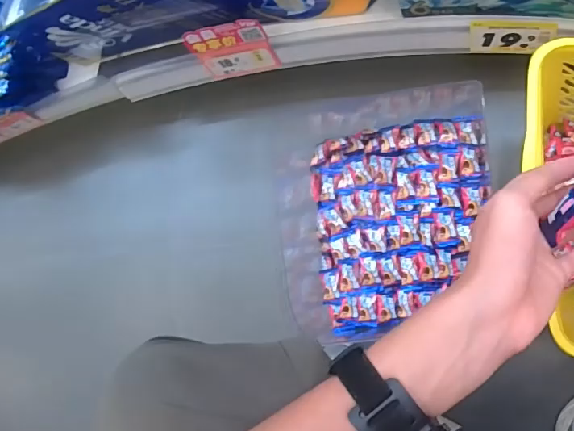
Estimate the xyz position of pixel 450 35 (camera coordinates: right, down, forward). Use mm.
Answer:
(173, -220, 545)

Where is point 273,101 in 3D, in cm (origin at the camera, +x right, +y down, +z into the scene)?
(-2.8, -16.8, 73.2)

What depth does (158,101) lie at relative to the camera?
33.22 inches

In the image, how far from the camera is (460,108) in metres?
0.613

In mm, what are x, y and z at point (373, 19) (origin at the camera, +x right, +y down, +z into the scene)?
(85, -240, 569)

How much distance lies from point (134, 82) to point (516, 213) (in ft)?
2.017

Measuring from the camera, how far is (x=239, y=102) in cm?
76.5

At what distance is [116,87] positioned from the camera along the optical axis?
71.9cm

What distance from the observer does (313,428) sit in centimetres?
25.5

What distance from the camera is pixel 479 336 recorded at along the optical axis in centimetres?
25.5

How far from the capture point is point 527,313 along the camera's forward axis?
0.868 feet

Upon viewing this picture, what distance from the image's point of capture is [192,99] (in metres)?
0.812

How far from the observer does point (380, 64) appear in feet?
2.087
